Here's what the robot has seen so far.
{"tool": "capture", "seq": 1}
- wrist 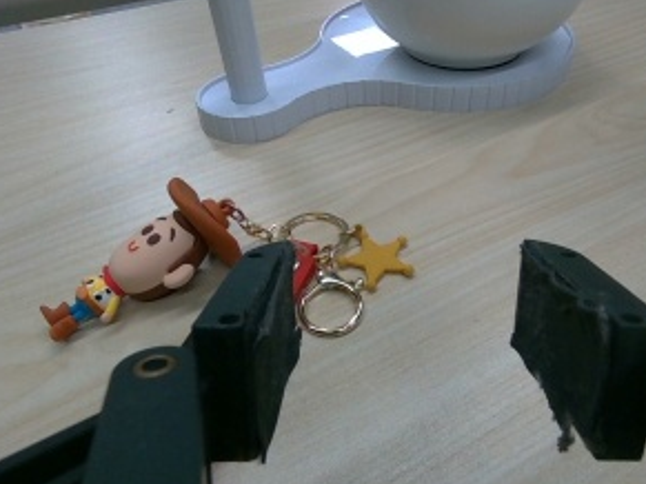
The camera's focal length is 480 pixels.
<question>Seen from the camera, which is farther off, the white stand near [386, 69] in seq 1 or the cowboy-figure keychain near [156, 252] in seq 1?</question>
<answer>white stand</answer>
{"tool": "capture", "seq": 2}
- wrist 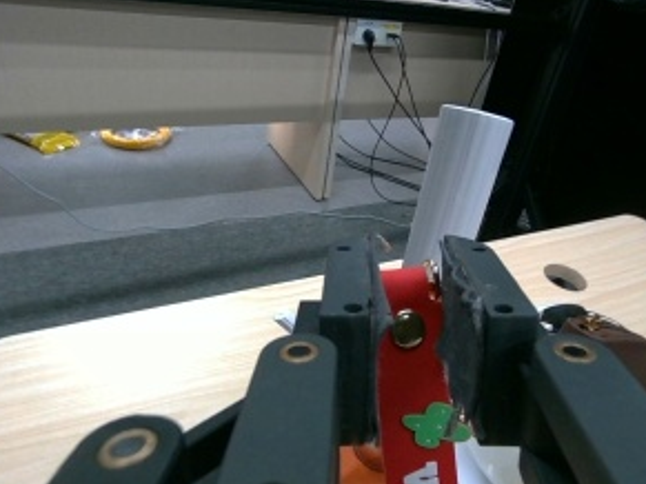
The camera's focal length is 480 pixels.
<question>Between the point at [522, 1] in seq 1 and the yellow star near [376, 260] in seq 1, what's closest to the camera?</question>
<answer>yellow star near [376, 260] in seq 1</answer>
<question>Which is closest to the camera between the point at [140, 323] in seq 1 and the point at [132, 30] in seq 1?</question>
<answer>point at [140, 323] in seq 1</answer>
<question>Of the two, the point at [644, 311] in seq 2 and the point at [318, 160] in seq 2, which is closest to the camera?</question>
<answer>point at [644, 311] in seq 2</answer>
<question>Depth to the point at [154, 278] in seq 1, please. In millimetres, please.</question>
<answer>177</answer>
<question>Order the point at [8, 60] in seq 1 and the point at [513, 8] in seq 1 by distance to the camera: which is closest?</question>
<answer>point at [513, 8] in seq 1</answer>
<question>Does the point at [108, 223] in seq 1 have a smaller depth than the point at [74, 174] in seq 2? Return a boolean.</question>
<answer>true</answer>
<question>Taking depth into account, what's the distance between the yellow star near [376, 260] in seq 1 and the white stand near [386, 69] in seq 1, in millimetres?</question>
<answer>138</answer>
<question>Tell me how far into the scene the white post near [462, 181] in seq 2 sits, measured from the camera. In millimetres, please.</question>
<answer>130</answer>
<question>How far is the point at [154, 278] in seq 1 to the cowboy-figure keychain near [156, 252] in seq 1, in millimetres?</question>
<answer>9</answer>
